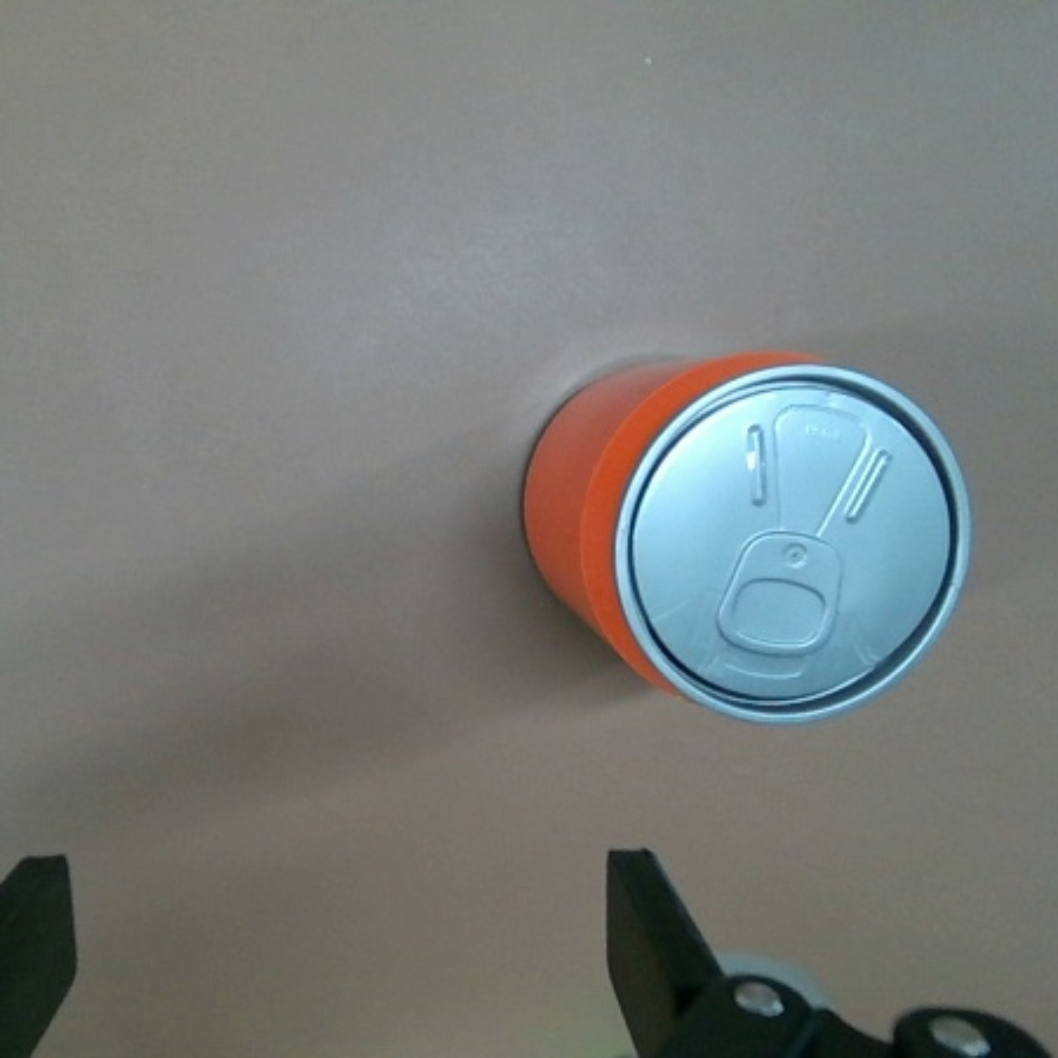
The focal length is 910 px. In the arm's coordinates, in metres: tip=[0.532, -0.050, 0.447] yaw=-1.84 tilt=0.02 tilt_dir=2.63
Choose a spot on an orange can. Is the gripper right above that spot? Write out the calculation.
Orange can: pixel (748, 544)
Spot straight below the gripper: (381, 534)
Error right in the picture ≈ 0.171 m
Error up in the picture ≈ 0.020 m
Picture right, in the arm's axes = (cos(yaw), sin(yaw)) = (cos(-1.84), sin(-1.84)) = (-0.266, -0.964)
Picture up, in the arm's axes = (-sin(yaw), cos(yaw)) = (0.964, -0.266)
Move = error right × picture right + error up × picture up = 0.171 × (-0.266, -0.964) + 0.020 × (0.964, -0.266) = (-0.026, -0.170) m
Goal = tip + move = (0.532, -0.050) + (-0.026, -0.170) = (0.506, -0.220) m
Length of the move = √((-0.026)² + (-0.170)²) = 0.172 m
Lined up (within 0.02 m)? 0.172 ≥ 0.02, so no
